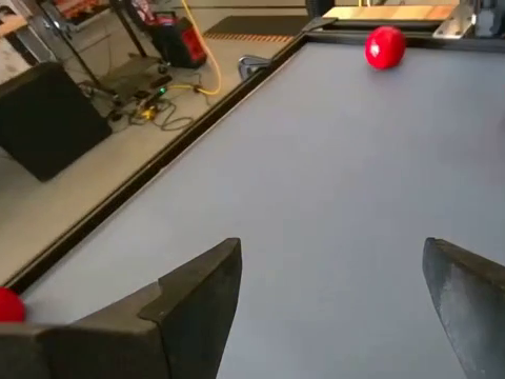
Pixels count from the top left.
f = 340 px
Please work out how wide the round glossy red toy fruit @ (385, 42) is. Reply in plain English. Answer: The round glossy red toy fruit @ (385, 42) is roughly 2.6 inches across.
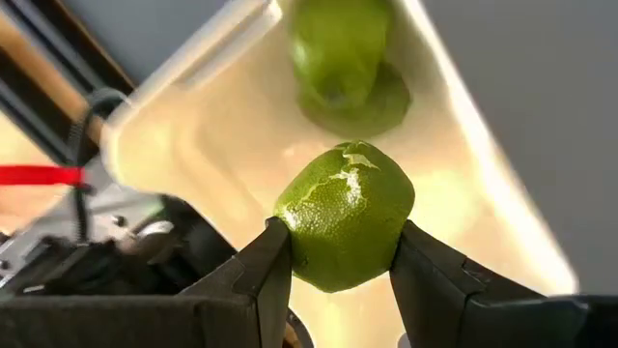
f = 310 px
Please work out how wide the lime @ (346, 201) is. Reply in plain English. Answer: The lime @ (346, 201) is roughly 1.6 inches across.
